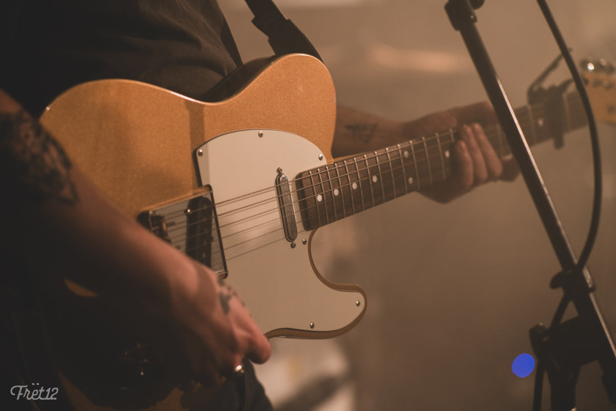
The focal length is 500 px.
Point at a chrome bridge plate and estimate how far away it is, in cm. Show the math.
Position in the image: (190, 229)
Endpoints: (157, 207), (226, 263)
Size in pixels = √((226 - 157)² + (263 - 207)²) = 89 px
Real size ≈ 7.9 cm
Distance = focal length · real size / size in pixels = 500 · 7.9 / 89 = 44.4 cm
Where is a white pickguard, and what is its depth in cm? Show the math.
Position in the image: (264, 234)
Endpoints: (234, 132), (307, 330)
Size in pixels = √((307 - 234)² + (330 - 132)²) = 211 px
Real size ≈ 21.0 cm
Distance = focal length · real size / size in pixels = 500 · 21.0 / 211 = 49.8 cm
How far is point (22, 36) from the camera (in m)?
0.423
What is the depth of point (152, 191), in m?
0.426
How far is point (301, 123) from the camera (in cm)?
53.1
